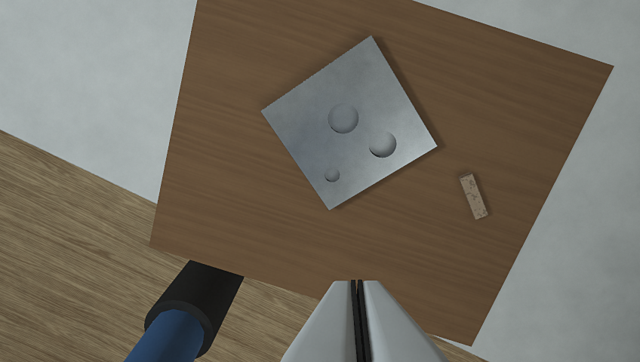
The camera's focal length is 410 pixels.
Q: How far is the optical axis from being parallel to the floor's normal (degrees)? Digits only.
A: 17
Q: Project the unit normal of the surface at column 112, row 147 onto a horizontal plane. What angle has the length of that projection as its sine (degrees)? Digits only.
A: 0
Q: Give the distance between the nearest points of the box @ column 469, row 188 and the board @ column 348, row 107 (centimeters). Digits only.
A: 5
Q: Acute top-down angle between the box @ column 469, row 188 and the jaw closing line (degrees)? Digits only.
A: 65
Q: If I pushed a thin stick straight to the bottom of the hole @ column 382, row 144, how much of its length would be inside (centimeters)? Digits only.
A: 1
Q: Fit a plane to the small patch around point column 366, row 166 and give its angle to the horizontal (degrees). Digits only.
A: 0
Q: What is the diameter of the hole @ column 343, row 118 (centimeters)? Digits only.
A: 3
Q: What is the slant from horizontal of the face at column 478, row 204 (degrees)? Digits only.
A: 0
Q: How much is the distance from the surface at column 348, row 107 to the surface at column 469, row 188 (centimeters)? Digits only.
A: 16
